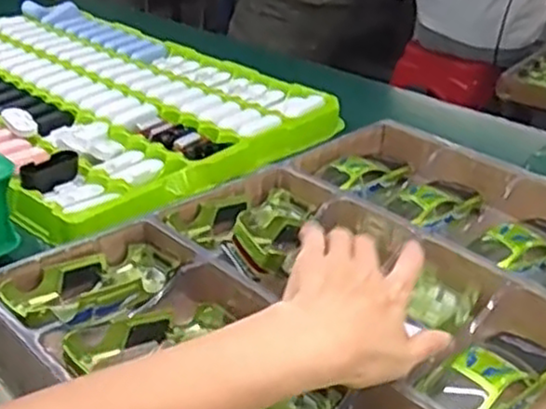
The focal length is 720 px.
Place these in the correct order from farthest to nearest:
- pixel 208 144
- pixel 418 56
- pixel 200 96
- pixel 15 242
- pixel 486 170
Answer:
1. pixel 418 56
2. pixel 200 96
3. pixel 208 144
4. pixel 486 170
5. pixel 15 242

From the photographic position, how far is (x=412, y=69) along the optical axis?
228.3 cm

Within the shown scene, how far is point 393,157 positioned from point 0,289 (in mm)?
417

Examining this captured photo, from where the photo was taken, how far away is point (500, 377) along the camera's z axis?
1.476 feet

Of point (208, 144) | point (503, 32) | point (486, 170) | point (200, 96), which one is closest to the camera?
point (486, 170)

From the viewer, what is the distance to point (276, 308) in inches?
14.50

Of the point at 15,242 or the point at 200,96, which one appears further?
the point at 200,96

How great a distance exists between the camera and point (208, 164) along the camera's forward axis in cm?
72.1

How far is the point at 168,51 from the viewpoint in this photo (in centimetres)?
102.7

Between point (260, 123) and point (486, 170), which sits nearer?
point (486, 170)

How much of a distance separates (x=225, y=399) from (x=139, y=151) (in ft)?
1.576

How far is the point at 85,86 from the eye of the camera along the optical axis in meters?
0.885

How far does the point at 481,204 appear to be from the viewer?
671 millimetres

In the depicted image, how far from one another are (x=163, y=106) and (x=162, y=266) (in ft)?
1.078

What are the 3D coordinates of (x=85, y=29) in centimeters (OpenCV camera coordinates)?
(-28.1, -25.9, 107.4)

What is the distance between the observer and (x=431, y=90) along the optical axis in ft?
7.396

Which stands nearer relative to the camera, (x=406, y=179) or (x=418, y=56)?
(x=406, y=179)

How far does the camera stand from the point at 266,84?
0.925 meters

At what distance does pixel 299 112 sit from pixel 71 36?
421 mm

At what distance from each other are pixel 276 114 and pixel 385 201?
0.210 m

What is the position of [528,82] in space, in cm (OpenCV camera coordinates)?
(54.6, -25.9, 164.2)

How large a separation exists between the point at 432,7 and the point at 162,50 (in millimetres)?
1275

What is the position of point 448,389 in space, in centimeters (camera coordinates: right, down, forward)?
(10.8, 11.6, 44.9)
